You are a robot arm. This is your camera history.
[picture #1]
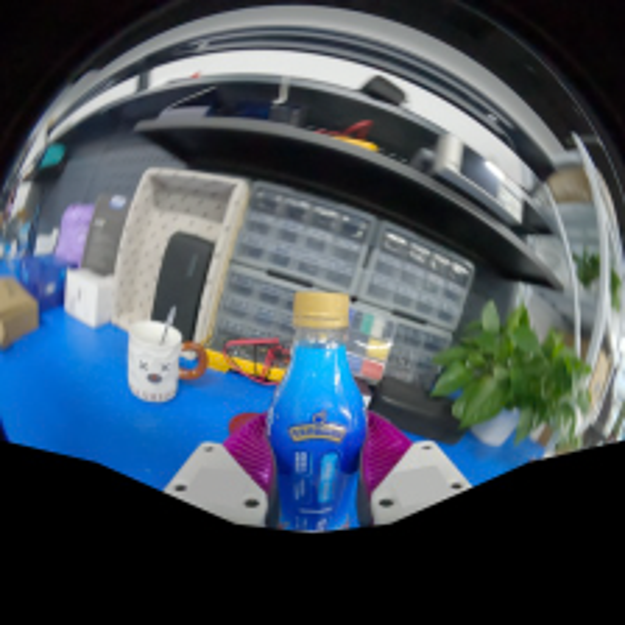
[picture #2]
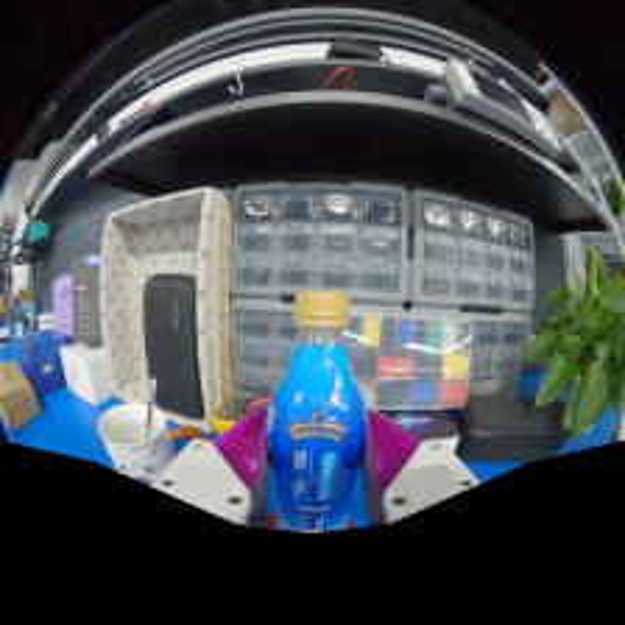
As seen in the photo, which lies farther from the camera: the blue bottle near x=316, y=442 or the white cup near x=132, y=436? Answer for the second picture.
white cup
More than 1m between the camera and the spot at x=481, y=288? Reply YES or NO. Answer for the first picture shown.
NO
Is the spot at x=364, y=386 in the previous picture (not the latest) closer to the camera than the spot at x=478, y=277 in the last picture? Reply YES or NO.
NO
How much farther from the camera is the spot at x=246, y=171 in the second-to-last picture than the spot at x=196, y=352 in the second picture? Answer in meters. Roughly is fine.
0.29
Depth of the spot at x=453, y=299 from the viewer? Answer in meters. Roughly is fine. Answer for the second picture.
0.34
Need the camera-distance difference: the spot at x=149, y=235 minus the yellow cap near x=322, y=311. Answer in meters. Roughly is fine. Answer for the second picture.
0.26
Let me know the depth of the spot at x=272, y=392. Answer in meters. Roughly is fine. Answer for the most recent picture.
0.39
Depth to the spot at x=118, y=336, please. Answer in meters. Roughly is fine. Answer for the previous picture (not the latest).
0.38
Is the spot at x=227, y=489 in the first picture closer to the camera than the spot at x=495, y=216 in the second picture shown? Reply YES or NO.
YES
